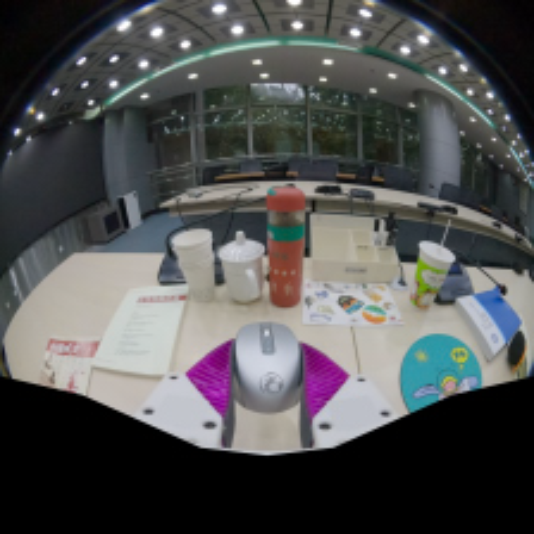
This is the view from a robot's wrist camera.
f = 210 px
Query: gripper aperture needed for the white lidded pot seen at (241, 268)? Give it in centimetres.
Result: 7.1 cm
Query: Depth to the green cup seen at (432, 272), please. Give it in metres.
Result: 0.307 m
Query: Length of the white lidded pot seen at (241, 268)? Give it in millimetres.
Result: 136 mm
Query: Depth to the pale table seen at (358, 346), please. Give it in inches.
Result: 12.2 in
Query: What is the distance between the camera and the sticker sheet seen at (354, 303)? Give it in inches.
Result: 16.0 in
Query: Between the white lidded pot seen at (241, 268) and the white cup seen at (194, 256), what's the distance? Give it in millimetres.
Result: 95 mm
